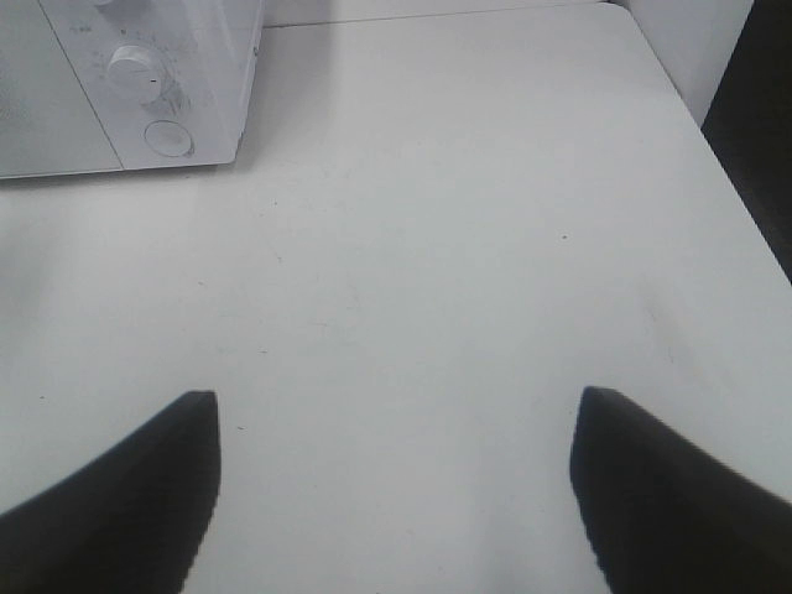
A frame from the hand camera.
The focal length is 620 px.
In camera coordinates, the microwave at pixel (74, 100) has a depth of 46 cm.
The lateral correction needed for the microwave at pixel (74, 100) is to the left.
